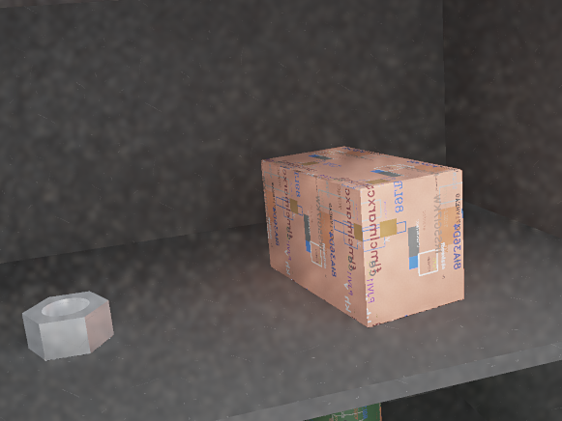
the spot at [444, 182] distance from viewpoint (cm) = 34.4
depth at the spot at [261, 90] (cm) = 53.4
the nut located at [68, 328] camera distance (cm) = 33.5
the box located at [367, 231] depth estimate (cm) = 32.9
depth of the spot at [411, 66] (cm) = 56.5
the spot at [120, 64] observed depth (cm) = 50.0
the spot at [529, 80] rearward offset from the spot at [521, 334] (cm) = 14.2
